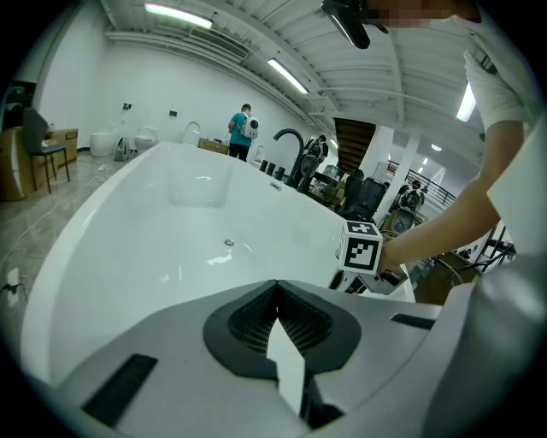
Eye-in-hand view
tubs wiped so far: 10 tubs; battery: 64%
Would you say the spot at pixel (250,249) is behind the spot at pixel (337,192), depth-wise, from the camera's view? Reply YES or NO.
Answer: NO
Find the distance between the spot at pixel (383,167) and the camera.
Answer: 321.9 centimetres
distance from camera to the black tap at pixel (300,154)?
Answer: 65.2 centimetres
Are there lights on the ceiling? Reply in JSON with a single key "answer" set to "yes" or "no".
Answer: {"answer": "yes"}
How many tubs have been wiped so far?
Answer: 10 tubs
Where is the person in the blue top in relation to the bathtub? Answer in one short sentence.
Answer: The person is standing behind the far end of the bathtub.
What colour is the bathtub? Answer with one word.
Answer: White
